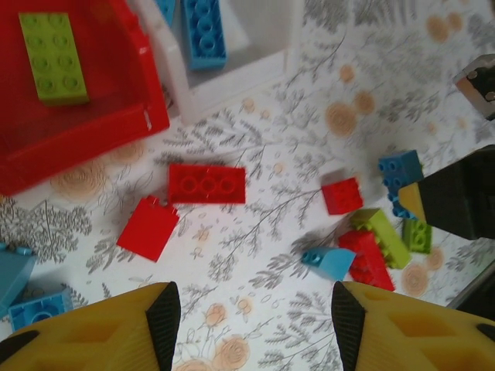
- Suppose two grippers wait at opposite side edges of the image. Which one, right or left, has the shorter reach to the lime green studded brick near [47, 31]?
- left
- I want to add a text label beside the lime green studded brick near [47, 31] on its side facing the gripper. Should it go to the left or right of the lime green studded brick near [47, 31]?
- right
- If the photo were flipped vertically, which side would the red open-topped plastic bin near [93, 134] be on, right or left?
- left
